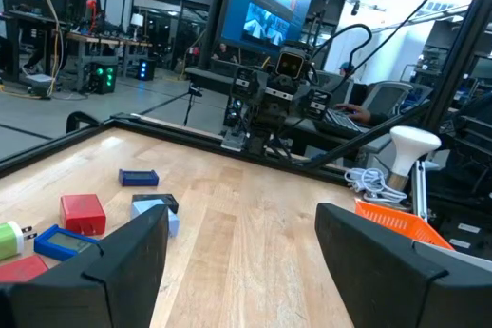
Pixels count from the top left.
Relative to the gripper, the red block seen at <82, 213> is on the left.
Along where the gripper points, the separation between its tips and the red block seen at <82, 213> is 22.5cm.
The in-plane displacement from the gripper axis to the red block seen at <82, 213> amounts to 16.6cm to the left and 12.9cm down.
